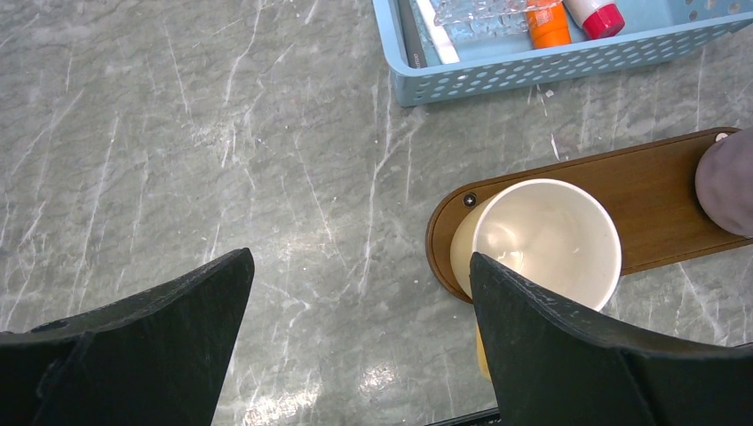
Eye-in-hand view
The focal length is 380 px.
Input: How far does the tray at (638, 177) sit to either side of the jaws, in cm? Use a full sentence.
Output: With respect to the gripper tips, the lateral displacement of the tray at (638, 177) is 22.3 cm right.
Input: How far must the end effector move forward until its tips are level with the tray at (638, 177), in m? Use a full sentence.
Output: The remaining forward travel before the fingers are even with the tray at (638, 177) is 0.144 m.
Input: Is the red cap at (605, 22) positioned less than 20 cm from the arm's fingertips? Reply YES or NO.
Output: NO
